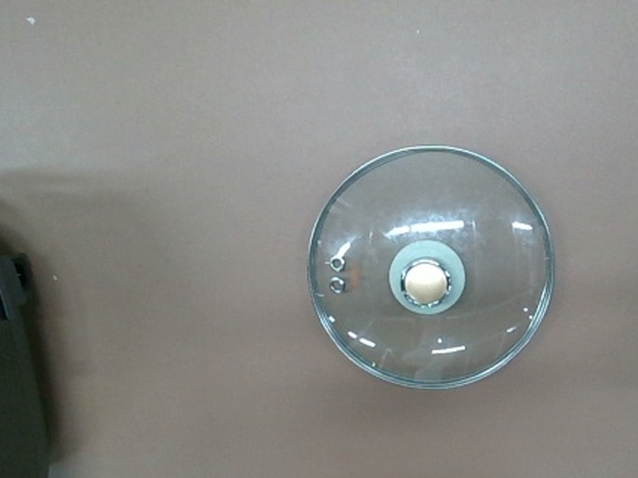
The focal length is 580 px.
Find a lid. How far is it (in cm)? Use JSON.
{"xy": [433, 250], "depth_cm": 54.3}
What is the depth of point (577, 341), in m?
0.574
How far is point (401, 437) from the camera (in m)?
0.609
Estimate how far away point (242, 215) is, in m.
0.565
